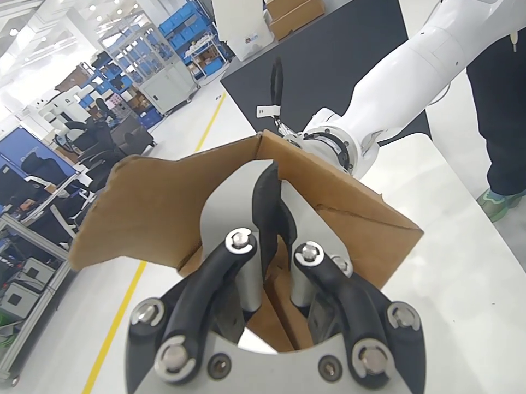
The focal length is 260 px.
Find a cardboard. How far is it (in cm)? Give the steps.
Position in the image: (308, 10)
Edge pixels: (273, 33), (323, 2)
Span in the image = sqrt((323 - 273)**2 + (33 - 2)**2) = 59 px
True span ~ 21.9 cm
Distance from the camera = focal length * true span / span in the image = 260 * 21.9 / 59 = 96.5 cm
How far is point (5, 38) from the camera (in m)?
5.792
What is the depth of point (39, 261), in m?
2.527
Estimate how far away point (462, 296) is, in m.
0.349
